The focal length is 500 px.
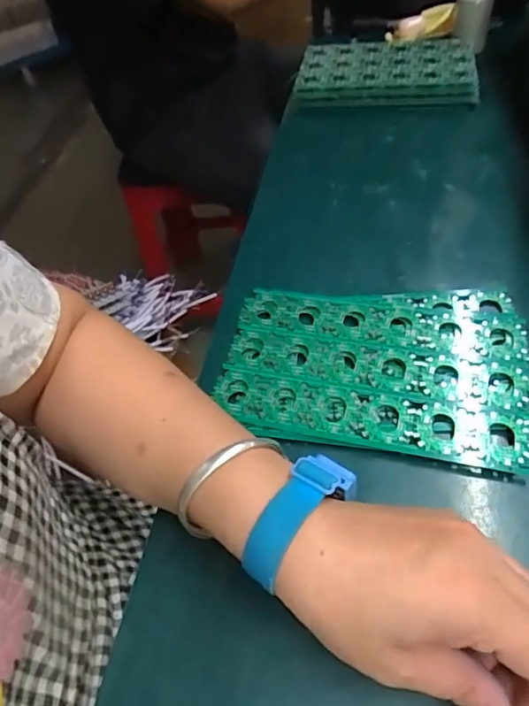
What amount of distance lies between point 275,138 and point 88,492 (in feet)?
2.425

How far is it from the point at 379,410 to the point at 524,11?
72.2 cm

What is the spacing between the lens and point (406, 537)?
0.207 m

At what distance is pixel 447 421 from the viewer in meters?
0.320

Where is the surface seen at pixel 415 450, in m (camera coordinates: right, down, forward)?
(0.092, 0.060, 0.307)

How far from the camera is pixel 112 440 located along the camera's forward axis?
0.896 feet

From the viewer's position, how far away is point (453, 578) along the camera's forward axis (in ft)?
0.620

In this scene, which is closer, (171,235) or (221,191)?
(221,191)

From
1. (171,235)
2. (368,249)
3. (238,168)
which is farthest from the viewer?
(171,235)

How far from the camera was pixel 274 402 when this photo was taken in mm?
342

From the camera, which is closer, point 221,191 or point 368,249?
point 368,249

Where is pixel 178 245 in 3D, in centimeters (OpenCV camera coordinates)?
(-28.0, -34.9, 162.9)

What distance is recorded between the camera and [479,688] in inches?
8.04

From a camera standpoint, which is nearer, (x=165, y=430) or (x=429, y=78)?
(x=165, y=430)

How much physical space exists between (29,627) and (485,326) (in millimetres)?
326

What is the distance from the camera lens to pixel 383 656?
0.650 feet

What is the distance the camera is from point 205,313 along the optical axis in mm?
1006

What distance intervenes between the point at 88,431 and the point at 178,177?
81.6cm

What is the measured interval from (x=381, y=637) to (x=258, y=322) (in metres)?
0.239

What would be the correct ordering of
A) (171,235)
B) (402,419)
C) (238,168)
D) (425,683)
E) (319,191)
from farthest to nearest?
(171,235) → (238,168) → (319,191) → (402,419) → (425,683)

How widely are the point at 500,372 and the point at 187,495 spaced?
221mm

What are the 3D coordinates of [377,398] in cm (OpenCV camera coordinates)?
(7.5, 3.0, 33.3)

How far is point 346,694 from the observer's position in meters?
0.239
